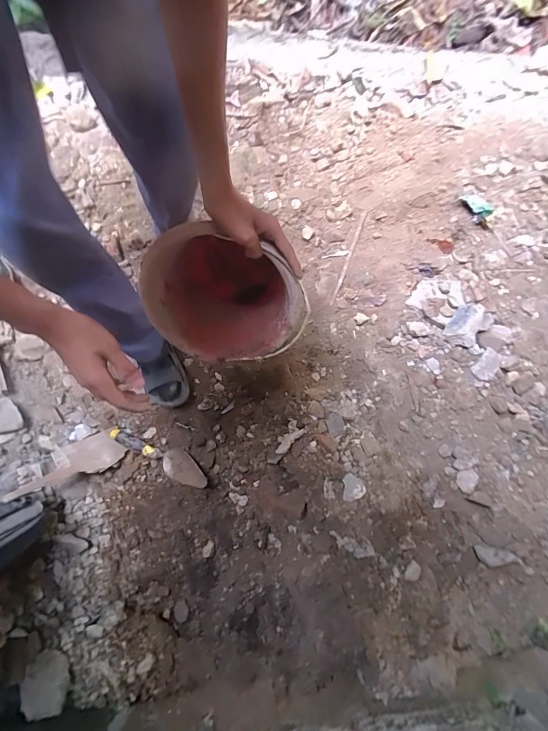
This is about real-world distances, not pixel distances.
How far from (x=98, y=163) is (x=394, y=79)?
101.4 centimetres

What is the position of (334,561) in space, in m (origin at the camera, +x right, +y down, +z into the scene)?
(0.131, 0.426, 0.789)

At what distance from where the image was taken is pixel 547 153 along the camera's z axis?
1071mm

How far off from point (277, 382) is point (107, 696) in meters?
0.72

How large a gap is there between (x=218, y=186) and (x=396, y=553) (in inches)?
32.78

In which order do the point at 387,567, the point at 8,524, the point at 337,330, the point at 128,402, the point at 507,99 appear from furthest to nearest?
the point at 507,99
the point at 337,330
the point at 387,567
the point at 8,524
the point at 128,402

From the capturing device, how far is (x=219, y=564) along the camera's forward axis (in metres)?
0.88

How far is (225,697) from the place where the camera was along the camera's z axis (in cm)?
74.9

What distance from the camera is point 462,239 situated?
1.01 m

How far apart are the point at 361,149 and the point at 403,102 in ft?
0.76

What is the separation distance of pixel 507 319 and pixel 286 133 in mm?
899

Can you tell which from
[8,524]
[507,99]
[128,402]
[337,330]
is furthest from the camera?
[507,99]

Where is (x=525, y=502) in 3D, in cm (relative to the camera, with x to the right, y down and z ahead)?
(60.1, 32.6, 86.8)

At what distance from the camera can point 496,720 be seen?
0.56 meters

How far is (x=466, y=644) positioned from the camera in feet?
2.41

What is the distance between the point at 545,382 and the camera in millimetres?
909

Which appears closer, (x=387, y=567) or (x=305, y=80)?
(x=387, y=567)

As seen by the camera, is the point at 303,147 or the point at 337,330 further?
the point at 303,147

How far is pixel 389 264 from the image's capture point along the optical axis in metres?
1.01

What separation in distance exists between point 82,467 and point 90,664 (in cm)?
38.0

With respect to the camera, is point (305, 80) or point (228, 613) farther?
point (305, 80)

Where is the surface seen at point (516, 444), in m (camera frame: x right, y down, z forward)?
(0.600, 0.196, 0.898)

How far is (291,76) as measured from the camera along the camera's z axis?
1.23 metres
